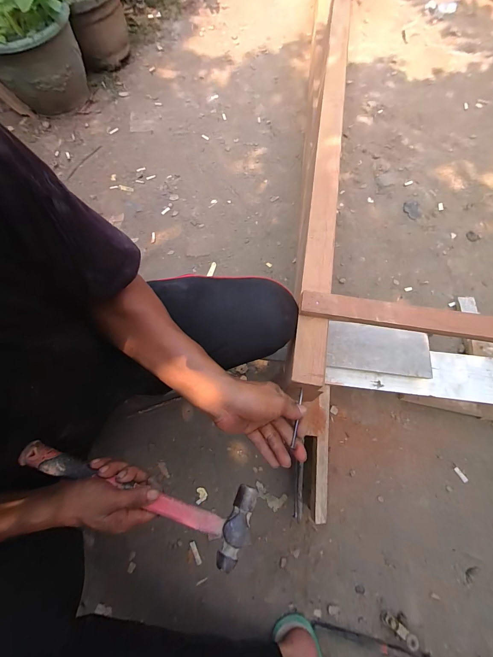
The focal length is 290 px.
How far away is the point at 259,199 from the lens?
2.975 ft

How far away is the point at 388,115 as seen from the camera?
104.1 centimetres

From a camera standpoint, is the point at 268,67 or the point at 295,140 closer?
the point at 295,140

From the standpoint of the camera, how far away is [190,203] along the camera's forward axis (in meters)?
0.913

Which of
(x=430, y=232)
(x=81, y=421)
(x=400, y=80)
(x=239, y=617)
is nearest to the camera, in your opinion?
(x=81, y=421)

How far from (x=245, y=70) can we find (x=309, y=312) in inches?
48.56

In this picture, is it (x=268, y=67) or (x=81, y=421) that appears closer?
(x=81, y=421)

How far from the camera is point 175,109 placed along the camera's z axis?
1.066m

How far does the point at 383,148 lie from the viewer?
975mm

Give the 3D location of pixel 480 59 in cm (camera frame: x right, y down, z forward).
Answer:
(89.2, -102.5, 109.4)

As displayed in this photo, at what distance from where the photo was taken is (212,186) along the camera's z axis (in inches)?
36.89

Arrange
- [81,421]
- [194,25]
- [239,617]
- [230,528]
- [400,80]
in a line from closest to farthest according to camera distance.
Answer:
[230,528]
[81,421]
[239,617]
[400,80]
[194,25]

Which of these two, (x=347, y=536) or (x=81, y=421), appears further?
(x=347, y=536)

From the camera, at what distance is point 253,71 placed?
45.06 inches

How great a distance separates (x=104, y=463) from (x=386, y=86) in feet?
4.862

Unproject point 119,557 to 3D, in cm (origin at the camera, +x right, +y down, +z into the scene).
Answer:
(-25.8, 46.7, 58.6)

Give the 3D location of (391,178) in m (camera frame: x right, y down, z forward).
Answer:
(0.453, -0.469, 0.899)

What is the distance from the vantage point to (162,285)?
0.452 metres

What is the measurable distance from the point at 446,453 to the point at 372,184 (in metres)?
0.777

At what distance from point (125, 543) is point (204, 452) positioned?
232mm

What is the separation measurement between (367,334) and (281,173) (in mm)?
661

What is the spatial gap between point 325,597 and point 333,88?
105.6 cm

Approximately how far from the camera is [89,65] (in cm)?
107.6
